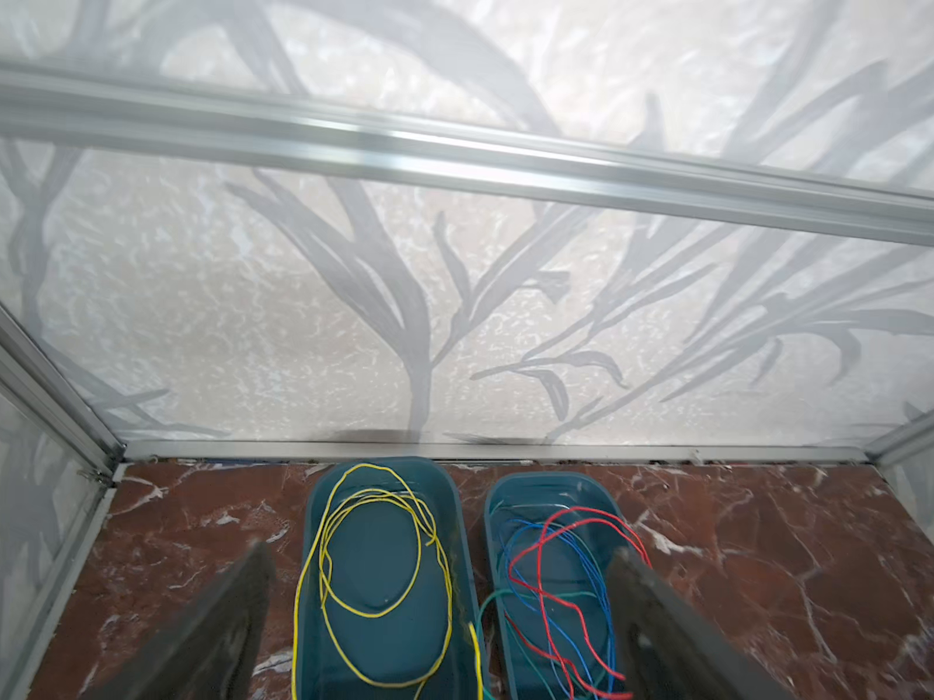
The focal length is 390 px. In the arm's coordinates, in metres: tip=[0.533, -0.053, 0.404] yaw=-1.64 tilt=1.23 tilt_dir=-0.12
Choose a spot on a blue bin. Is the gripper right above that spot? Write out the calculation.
Blue bin: at (394, 645)
Where the gripper would land: below the image
Error right in the image ≈ 0.019 m
Error up in the image ≈ 0.044 m
Image right, in the arm's axes = (cos(yaw), sin(yaw)) = (cos(-1.64), sin(-1.64)) = (-0.069, -0.998)
Image up, in the arm's axes = (-sin(yaw), cos(yaw)) = (0.998, -0.069)
Move = error right * image right + error up * image up = 0.019 * (-0.069, -0.998) + 0.044 * (0.998, -0.069) = (0.043, -0.022) m
Target = tip + move = (0.533, -0.053) + (0.043, -0.022) = (0.576, -0.075) m
Distance to move = sqrt(0.043^2 + (-0.022)^2) = 0.048 m
Lined up (within 0.02 m)? 0.048 >= 0.02, so no
